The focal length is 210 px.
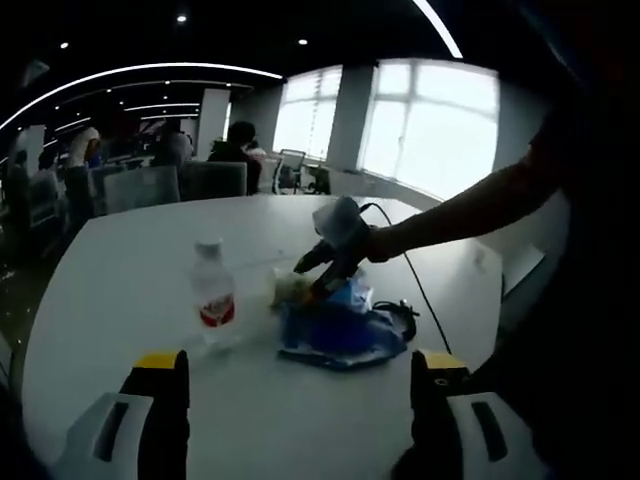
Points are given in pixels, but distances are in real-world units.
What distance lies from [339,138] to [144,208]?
116.55 inches

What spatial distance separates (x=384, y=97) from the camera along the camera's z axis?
2207 mm

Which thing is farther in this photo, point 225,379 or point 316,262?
point 316,262

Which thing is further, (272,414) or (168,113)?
(168,113)

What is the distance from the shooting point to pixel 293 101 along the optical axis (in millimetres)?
3578

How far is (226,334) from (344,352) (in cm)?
20.4

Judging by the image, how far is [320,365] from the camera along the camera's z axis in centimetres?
30.7

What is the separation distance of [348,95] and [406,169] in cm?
150.5

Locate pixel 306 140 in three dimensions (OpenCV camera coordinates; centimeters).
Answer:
(-10.6, -210.8, 359.4)

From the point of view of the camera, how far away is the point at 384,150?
8.226 feet

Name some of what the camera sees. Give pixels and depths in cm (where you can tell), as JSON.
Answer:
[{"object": "black cable", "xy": [421, 288]}, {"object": "blue packet", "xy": [340, 335], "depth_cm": 34.8}, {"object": "water bottle", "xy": [213, 295]}, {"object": "table", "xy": [131, 260], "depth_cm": 44.1}, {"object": "cup", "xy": [288, 290], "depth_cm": 39.3}]

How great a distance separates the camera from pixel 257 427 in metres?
0.202

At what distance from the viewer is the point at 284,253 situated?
58.5 cm

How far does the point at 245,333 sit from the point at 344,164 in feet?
10.272

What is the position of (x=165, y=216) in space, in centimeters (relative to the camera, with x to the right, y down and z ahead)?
(-60.1, -14.9, 71.2)

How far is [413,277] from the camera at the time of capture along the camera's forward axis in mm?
568

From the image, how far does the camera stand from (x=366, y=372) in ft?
0.990

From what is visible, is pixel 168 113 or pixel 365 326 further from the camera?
pixel 168 113
